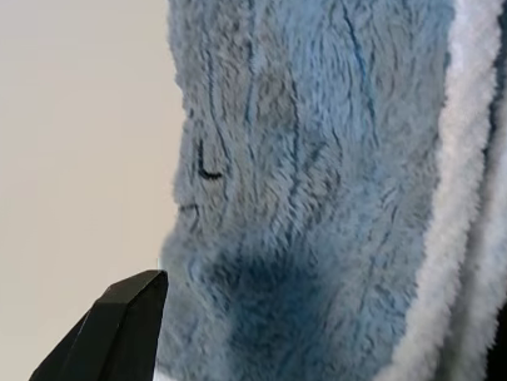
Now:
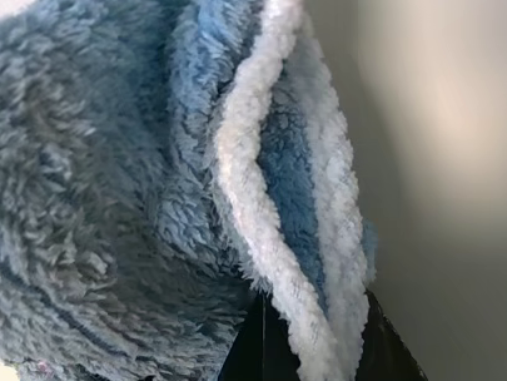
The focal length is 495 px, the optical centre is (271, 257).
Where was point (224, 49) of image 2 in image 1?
out of view
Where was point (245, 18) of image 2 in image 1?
out of view
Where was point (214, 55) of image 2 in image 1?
out of view
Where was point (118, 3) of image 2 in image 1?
out of view
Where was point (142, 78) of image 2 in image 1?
out of view
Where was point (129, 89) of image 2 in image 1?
out of view
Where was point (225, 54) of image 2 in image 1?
out of view
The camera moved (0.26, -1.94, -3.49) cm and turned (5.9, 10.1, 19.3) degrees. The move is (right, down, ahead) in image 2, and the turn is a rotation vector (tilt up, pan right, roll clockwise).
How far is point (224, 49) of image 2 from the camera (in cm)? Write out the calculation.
Same point in image 1: out of view, so can't triangulate
Depth by eye ≈ 11.0 cm
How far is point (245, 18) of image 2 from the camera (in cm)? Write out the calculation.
Same point in image 1: out of view, so can't triangulate
Depth by eye ≈ 11.0 cm
